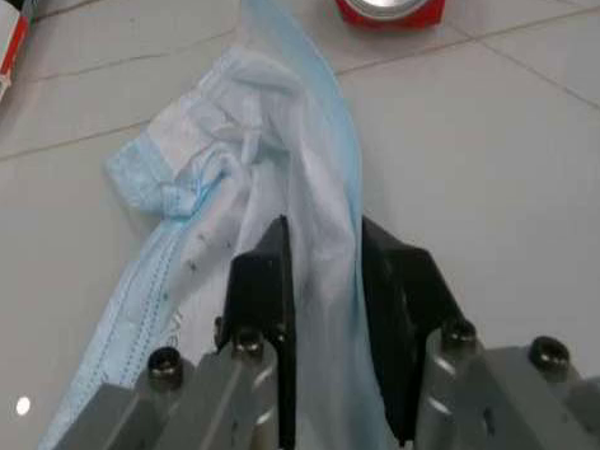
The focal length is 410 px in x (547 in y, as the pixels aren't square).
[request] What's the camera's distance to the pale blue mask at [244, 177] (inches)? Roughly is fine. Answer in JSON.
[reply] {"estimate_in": 6}
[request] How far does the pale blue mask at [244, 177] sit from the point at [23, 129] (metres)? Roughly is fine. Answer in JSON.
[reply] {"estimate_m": 0.12}
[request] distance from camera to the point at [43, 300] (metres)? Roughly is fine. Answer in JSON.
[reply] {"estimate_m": 0.14}
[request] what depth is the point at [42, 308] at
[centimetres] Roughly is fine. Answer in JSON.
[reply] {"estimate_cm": 14}
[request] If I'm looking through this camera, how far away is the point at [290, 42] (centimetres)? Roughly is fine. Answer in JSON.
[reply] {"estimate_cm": 16}
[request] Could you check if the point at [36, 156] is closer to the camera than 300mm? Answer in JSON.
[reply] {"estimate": true}
